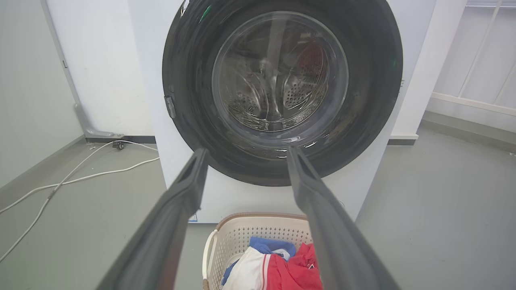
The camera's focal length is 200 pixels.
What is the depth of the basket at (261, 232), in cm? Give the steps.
Real size ≈ 26.7 cm
Endpoints: (202, 263), (297, 215)
Apparent size = sqrt((297 - 202)^2 + (263 - 215)^2) = 106 px
Distance = focal length * real size / apparent size = 200 * 26.7 / 106 = 50.4 cm
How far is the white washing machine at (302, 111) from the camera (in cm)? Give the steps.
Real size ≈ 59.0 cm
Endpoints: (151, 111), (398, 111)
Apparent size = 398 - 151 = 247 px
Distance = focal length * real size / apparent size = 200 * 59.0 / 247 = 47.8 cm
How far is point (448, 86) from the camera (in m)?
1.392
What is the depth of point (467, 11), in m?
1.159
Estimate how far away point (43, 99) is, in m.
0.861
